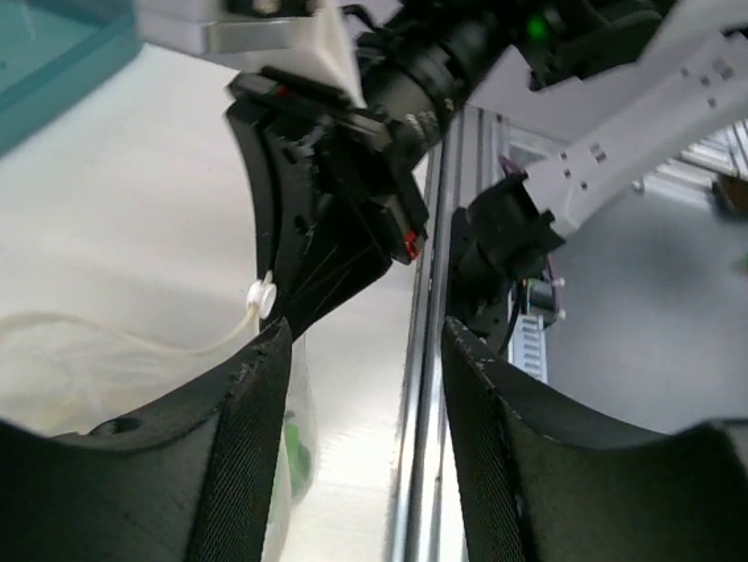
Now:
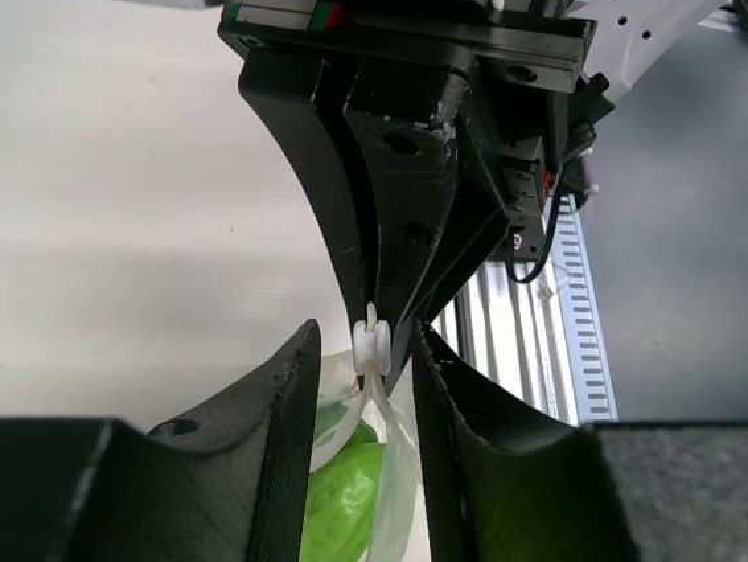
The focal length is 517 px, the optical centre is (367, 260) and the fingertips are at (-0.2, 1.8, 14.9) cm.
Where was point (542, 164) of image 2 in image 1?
[401, 220]
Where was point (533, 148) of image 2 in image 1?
[385, 200]
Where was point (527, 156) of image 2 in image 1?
[381, 203]
